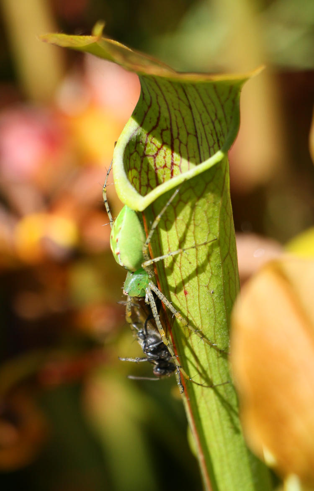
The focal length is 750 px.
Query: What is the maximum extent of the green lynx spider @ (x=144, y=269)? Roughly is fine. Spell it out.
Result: four centimetres
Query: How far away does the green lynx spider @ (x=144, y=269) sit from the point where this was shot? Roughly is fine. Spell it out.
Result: fourteen centimetres
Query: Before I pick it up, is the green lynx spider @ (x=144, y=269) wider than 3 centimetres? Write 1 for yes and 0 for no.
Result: 0
